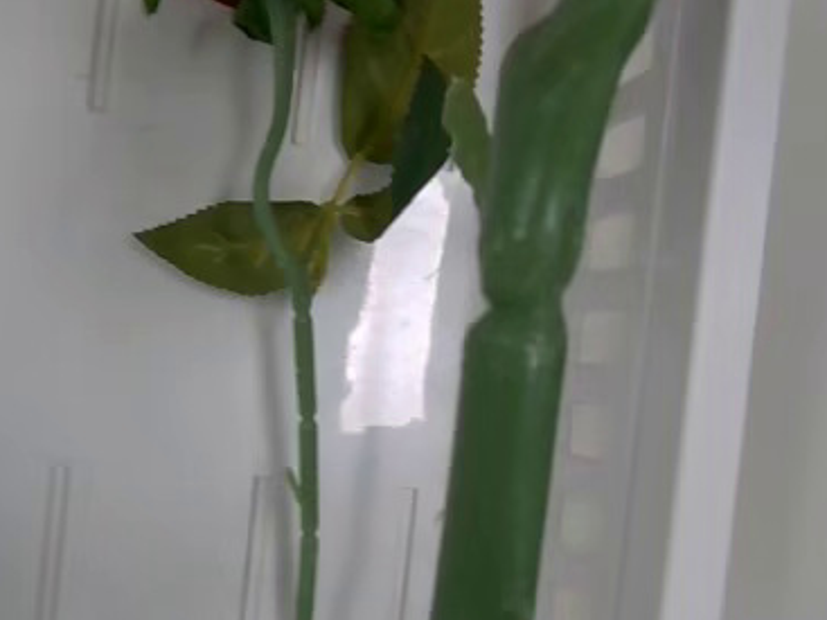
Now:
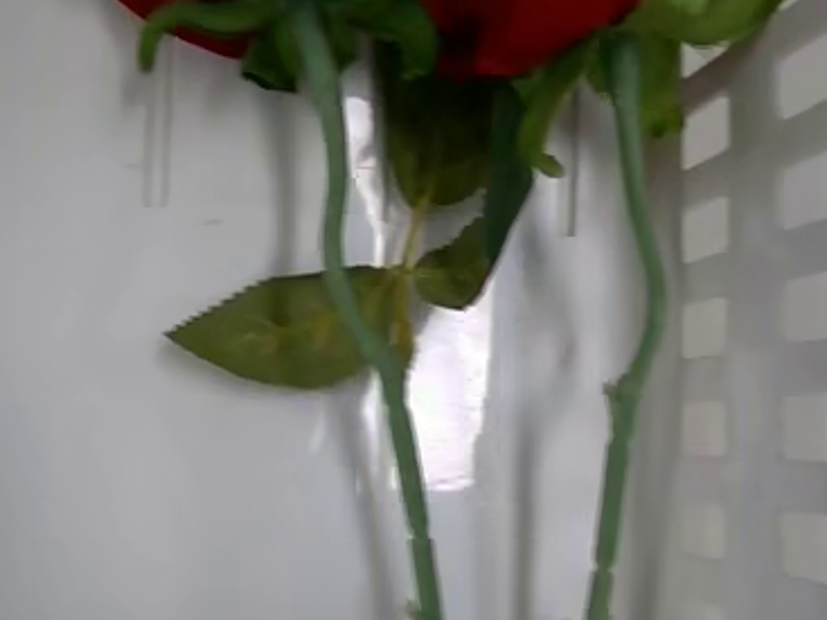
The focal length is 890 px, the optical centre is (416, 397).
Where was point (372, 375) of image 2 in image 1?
[288, 288]
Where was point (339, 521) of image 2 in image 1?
[244, 399]
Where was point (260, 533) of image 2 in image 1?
[180, 399]
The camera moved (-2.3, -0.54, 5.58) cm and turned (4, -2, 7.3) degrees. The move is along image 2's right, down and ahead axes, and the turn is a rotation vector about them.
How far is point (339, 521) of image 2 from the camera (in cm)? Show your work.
Match in image 1: (244, 399)
Lens distortion: small
Corrected for the turn = (244, 399) rotated by (-4, 2, -7.3) degrees = (281, 481)
Parallax in x = 281 - 339 = -58 px
Pixels from centre = 281 - 416 = -135 px
Depth = (focal length * move right - pixels from centre * move ahead) / parallax = (890 * (-2.3) - (-135) * 5.58) / (-58) = (-2047 - (-753.3)) / (-58) = -1293.7 / (-58) = 22.3 cm
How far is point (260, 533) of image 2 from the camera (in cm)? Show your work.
Match in image 1: (180, 399)
Lens distortion: small
Corrected for the turn = (180, 399) rotated by (-4, 2, -7.3) degrees = (218, 489)
Parallax in y = 489 - 533 = -44 px
Pixels from centre = 489 - 397 = 92 px
Depth = (focal length * move down - pixels from centre * move ahead) / parallax = (890 * (-0.54) - 92 * 5.58) / (-44) = (-480.6 - 513.36) / (-44) = -993.96 / (-44) = 22.6 cm
